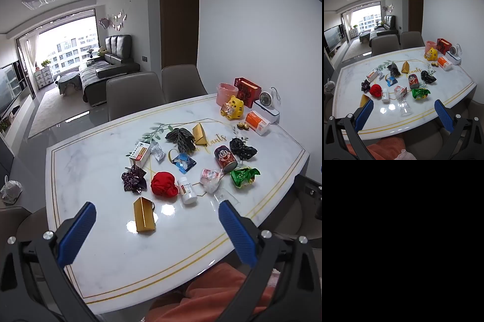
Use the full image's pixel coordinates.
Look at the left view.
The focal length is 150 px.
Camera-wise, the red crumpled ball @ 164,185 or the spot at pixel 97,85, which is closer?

The red crumpled ball @ 164,185 is nearer the lens.

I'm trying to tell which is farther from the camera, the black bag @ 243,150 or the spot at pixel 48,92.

The spot at pixel 48,92, I'd say.

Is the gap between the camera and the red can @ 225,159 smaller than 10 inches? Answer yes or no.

no

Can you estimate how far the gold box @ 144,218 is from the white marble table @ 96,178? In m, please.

Estimated: 0.251 metres.

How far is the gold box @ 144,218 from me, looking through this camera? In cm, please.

Roughly 39.0 centimetres.

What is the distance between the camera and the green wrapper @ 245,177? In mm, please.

I'd say 444 millimetres.

